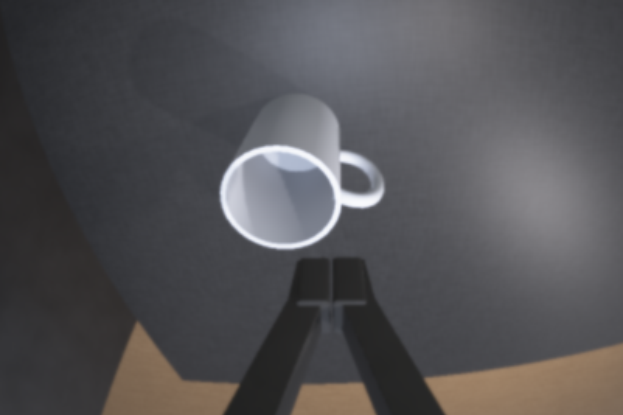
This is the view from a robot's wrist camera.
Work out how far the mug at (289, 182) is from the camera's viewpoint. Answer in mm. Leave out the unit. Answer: 322
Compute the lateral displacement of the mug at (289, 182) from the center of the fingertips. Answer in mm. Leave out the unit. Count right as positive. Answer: -38
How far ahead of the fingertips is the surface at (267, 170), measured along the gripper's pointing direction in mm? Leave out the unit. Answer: 196
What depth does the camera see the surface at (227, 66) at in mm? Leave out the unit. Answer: 273
